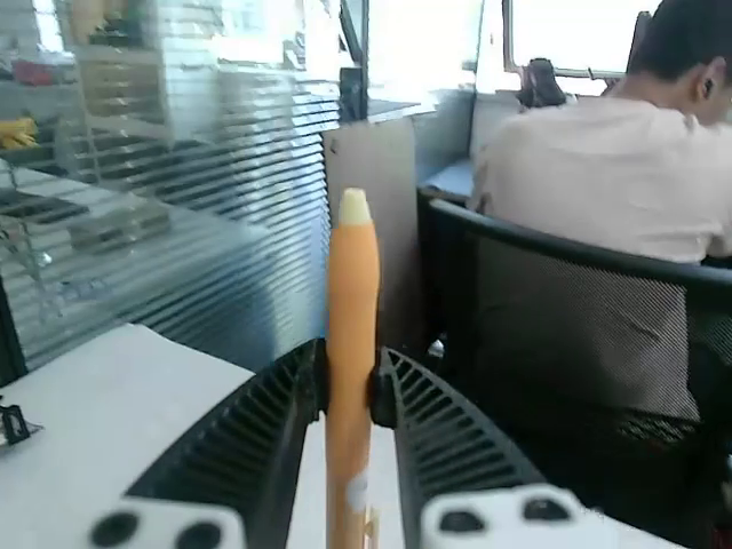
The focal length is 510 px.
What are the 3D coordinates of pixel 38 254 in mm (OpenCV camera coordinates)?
(-508, -31, 776)

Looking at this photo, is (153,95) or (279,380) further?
(153,95)

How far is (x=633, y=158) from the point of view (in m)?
0.755

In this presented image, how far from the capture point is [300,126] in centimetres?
124.2

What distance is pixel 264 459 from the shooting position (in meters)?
0.092

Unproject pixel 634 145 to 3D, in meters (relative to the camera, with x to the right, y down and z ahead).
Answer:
(0.375, -0.188, 0.753)

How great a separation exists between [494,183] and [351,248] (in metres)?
0.752

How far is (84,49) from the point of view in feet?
2.528

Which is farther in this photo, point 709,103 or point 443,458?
point 709,103

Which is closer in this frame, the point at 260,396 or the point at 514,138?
the point at 260,396

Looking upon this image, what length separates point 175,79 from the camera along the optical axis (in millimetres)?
913

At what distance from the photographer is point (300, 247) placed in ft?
4.352

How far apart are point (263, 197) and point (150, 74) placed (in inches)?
14.44

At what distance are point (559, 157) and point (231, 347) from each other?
2.585 ft

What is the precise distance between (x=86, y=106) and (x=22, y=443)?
0.496 metres

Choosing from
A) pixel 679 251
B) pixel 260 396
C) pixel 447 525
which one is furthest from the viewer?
pixel 679 251

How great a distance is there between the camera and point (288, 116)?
1203 millimetres

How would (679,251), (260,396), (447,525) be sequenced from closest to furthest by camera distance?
(447,525)
(260,396)
(679,251)

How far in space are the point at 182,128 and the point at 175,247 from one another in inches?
8.75

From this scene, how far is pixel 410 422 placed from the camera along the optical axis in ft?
0.340

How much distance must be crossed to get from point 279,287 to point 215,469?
1.212m

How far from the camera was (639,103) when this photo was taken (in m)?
0.772

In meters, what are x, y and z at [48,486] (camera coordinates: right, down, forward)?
(-0.340, 0.219, 0.533)
